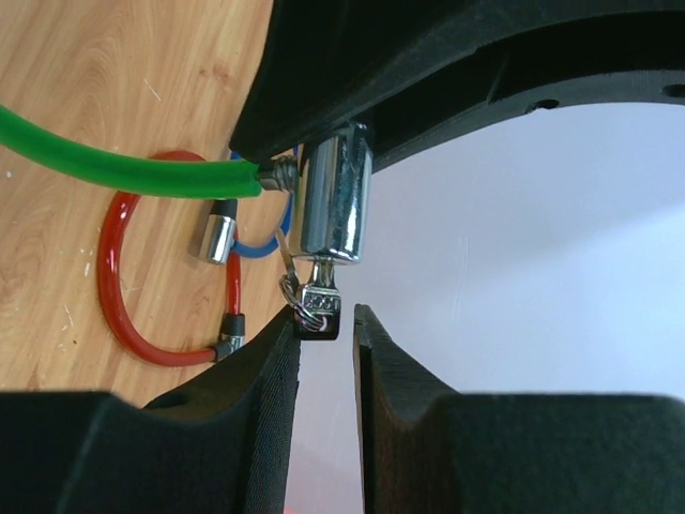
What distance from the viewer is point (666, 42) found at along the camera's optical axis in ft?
0.354

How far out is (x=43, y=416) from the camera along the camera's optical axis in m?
0.033

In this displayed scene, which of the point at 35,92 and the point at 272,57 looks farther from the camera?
the point at 35,92

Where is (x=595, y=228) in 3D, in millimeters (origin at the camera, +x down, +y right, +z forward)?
(-46, 413, 742)

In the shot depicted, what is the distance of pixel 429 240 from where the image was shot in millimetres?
777

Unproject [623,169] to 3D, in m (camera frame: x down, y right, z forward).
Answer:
(-0.146, 0.471, 0.760)

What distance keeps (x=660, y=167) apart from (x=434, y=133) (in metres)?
0.802

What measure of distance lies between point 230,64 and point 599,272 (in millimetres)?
628

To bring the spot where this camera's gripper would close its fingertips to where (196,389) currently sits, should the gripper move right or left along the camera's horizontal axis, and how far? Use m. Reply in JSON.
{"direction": "left", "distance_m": 0.021}

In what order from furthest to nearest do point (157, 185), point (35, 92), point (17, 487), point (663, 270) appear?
point (663, 270) → point (35, 92) → point (157, 185) → point (17, 487)

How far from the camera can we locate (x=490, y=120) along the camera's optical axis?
0.448 feet

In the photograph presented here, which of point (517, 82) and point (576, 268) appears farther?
point (576, 268)

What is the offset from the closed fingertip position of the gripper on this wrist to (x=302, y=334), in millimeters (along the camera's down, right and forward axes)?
(3, -7, -21)

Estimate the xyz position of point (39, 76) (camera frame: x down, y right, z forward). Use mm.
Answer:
(-95, -159, 240)

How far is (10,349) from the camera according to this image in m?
0.251

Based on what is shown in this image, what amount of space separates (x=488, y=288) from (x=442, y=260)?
0.282ft

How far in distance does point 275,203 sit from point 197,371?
8.66 inches

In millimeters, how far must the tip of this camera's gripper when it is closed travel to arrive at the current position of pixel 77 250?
210

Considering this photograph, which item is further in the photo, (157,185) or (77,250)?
(77,250)

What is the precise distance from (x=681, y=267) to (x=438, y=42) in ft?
2.607

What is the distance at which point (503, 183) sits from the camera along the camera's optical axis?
785 mm

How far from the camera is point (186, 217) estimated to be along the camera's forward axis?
391 mm

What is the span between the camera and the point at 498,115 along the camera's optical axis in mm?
134

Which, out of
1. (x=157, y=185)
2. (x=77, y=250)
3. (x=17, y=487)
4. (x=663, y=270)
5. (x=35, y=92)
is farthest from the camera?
(x=663, y=270)

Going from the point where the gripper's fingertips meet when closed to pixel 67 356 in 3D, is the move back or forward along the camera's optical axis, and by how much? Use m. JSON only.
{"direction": "forward", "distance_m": 0.142}

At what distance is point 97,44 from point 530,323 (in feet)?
2.191

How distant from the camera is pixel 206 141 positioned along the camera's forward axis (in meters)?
0.400
